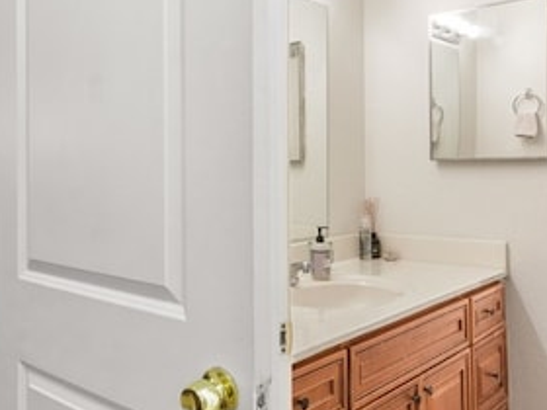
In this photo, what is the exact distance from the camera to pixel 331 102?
102 inches

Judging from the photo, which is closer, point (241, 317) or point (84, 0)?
point (241, 317)

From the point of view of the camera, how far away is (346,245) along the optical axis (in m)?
2.67

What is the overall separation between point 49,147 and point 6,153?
165mm

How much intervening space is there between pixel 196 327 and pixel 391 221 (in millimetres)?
1977

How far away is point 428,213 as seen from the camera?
2683mm

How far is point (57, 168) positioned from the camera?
1093 mm

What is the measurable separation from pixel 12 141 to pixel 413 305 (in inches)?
45.5

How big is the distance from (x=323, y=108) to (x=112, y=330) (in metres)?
1.70

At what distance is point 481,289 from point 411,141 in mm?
704

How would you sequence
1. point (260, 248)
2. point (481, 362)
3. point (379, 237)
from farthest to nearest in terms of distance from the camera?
point (379, 237)
point (481, 362)
point (260, 248)

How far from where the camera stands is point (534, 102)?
2422mm

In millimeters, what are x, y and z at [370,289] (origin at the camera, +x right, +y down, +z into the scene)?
(310, 283, 2181)

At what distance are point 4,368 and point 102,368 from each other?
37 centimetres

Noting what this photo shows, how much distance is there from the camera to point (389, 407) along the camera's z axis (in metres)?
1.69

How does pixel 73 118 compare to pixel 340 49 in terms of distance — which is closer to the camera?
pixel 73 118

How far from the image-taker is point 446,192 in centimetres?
264

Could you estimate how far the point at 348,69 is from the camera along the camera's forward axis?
2.70m

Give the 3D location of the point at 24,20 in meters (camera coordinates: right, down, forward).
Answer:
(-0.50, -0.37, 1.14)

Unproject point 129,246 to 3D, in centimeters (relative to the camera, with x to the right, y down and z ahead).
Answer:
(-24, 7, 98)

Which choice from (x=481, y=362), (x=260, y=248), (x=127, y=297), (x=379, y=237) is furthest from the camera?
(x=379, y=237)

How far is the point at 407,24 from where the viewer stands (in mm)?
2680
